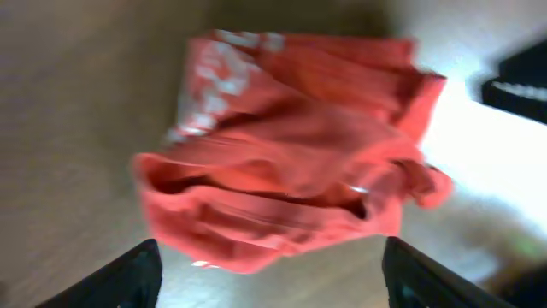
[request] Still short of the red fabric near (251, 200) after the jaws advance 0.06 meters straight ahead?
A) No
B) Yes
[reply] B)
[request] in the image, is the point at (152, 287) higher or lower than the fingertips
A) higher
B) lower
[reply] B)
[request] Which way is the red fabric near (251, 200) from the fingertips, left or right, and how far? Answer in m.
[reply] Left by 0.017 meters
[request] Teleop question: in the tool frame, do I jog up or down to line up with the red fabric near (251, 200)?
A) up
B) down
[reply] B)
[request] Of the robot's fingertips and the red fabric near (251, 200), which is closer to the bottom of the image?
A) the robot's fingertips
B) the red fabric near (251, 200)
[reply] A)
